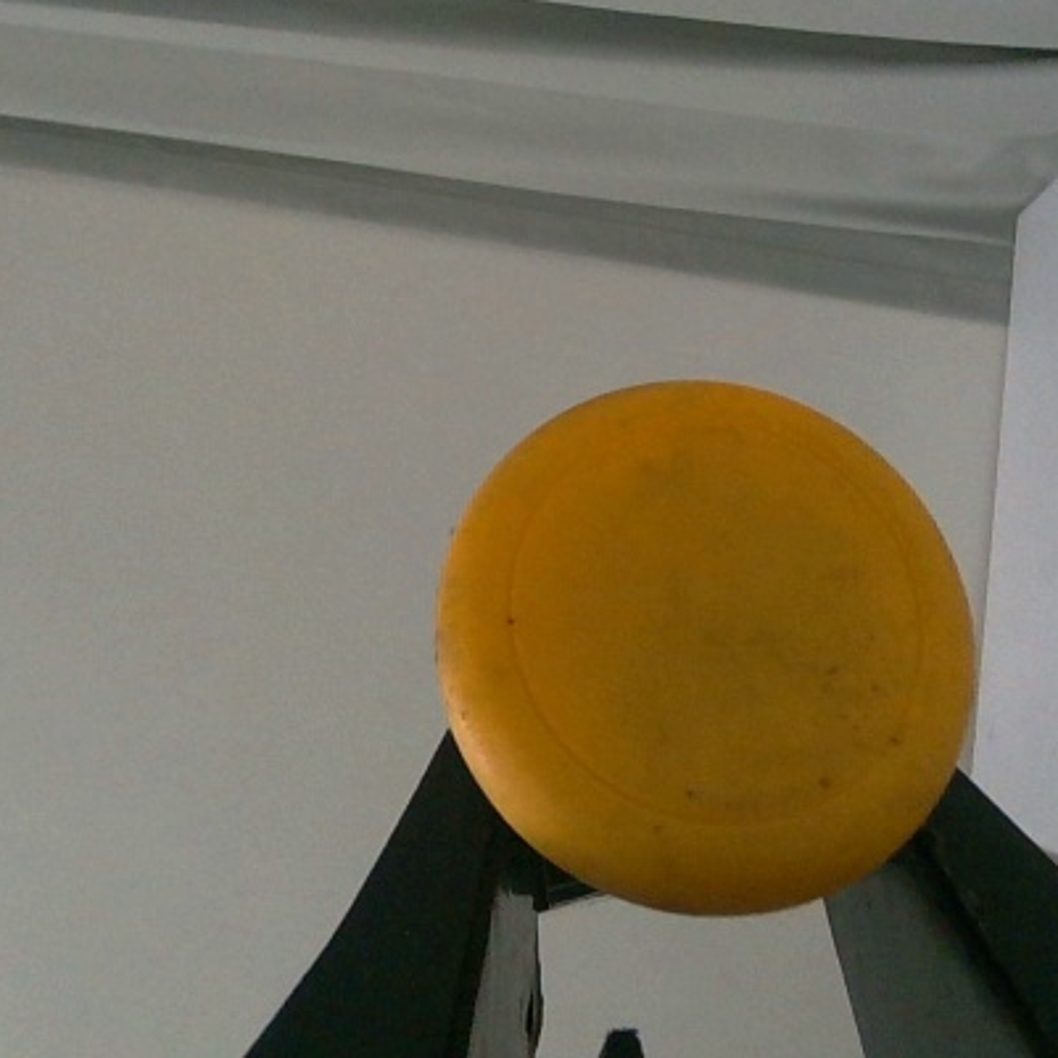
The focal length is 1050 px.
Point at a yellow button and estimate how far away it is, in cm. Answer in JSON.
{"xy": [708, 642], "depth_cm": 6.9}
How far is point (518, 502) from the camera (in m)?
0.07
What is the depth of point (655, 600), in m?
0.07
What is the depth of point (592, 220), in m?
0.85
